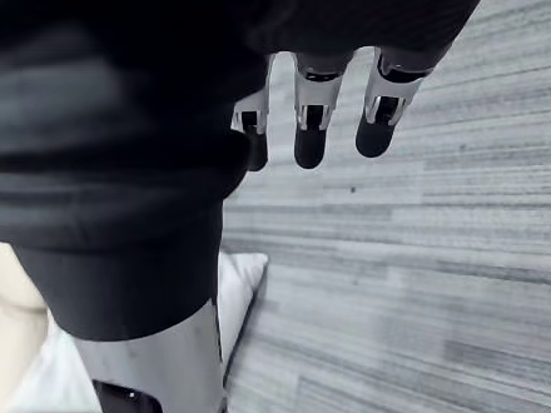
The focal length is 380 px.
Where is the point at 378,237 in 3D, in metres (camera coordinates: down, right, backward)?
(0.053, 0.172, -0.643)

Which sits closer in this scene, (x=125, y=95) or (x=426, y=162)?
(x=125, y=95)

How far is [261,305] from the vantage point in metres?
0.766

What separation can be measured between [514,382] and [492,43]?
1.582 ft

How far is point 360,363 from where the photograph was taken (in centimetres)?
61.0

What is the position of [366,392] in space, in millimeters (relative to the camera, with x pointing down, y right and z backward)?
(299, 145, -591)

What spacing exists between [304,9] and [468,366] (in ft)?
1.893

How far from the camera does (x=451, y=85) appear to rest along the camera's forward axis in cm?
62.6

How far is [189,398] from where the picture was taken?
69 millimetres

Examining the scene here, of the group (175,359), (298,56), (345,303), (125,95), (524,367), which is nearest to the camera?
(125,95)

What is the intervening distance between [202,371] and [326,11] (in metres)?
0.071

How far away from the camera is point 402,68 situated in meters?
0.126

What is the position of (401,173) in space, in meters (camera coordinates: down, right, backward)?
(-0.053, 0.206, -0.644)

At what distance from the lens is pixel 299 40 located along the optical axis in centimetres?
7.9

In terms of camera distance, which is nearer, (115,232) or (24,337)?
(115,232)

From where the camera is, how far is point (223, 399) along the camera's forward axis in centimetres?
8.1

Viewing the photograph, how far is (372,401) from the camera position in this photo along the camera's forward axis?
582 mm

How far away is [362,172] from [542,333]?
35.4cm

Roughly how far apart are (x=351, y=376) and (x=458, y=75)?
507 mm

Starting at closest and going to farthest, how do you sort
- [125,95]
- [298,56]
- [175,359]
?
[125,95] < [175,359] < [298,56]

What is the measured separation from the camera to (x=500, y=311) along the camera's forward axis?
514 mm

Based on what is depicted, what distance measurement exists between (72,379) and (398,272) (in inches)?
25.81
